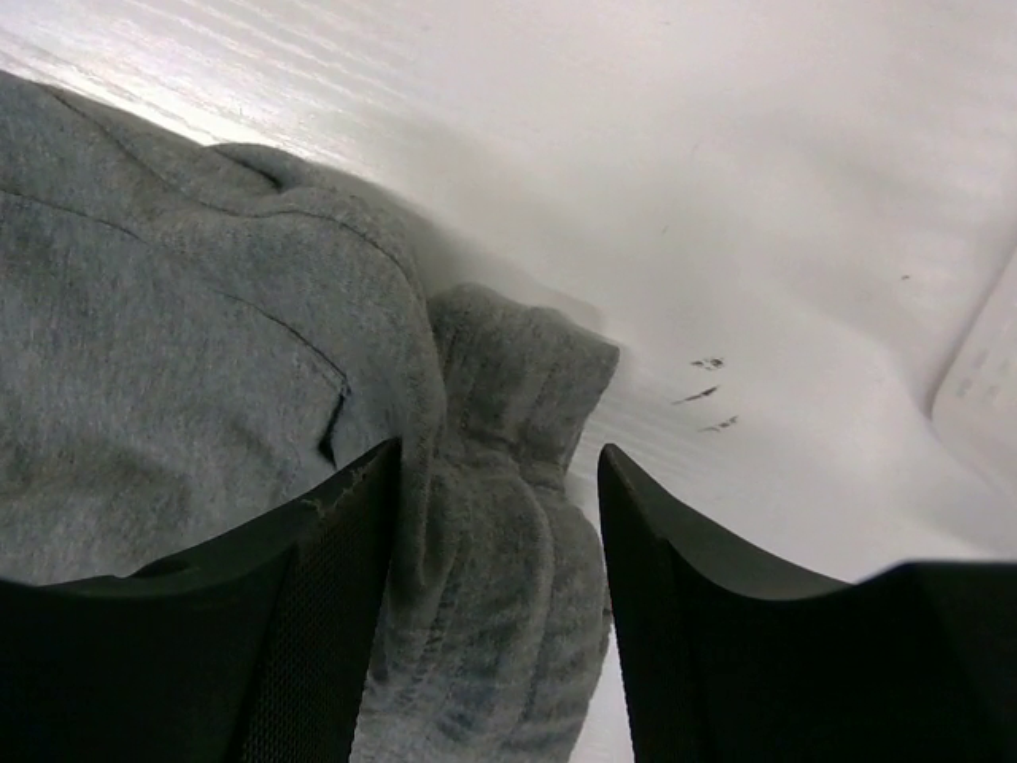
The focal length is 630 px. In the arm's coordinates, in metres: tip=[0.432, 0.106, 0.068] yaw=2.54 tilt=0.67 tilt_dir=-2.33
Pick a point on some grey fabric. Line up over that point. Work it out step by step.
Grey fabric: pixel (220, 326)
Spot straight below the gripper: (475, 421)
Offset right in the image: about -0.068 m
Offset up in the image: about 0.030 m
Image right, in the arm's axes = (cos(yaw), sin(yaw)) = (cos(2.54), sin(2.54)) = (-0.824, 0.566)
Image up, in the arm's axes = (-sin(yaw), cos(yaw)) = (-0.566, -0.824)
Move = offset right * image right + offset up * image up = -0.068 * (-0.824, 0.566) + 0.030 * (-0.566, -0.824) = (0.039, -0.063) m
New position = tip + move = (0.432, 0.106) + (0.039, -0.063) = (0.471, 0.043) m
Distance to move = sqrt(0.039^2 + (-0.063)^2) = 0.074 m
Lined up before moving (within 0.02 m)? 0.074 >= 0.02, so no
